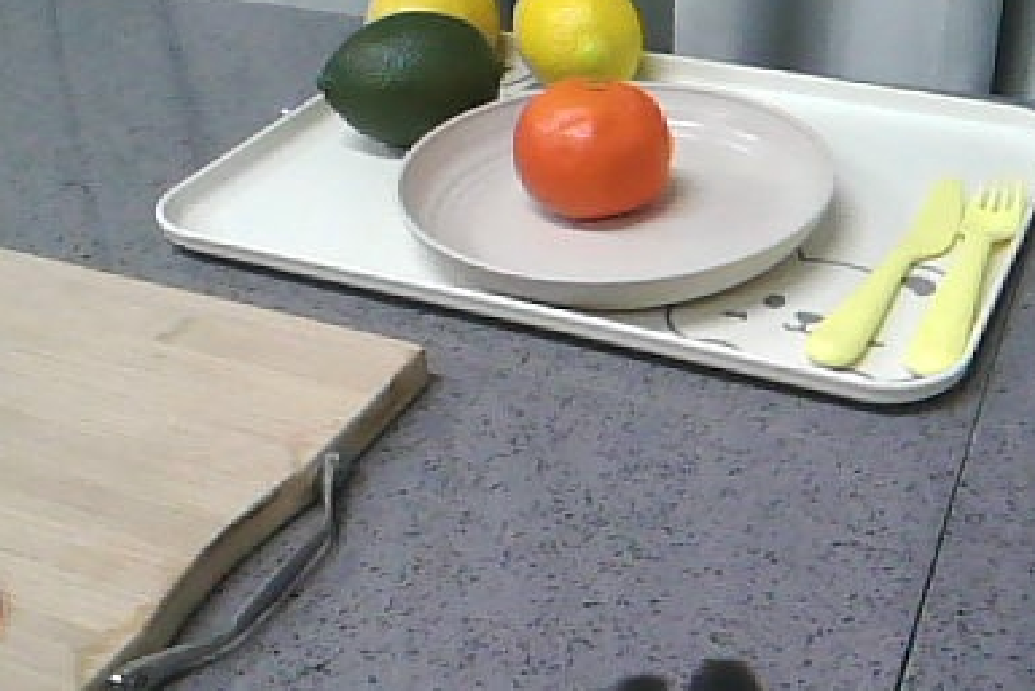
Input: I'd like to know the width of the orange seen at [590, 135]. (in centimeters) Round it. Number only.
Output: 7
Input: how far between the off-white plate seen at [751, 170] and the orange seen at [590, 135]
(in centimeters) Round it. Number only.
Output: 11
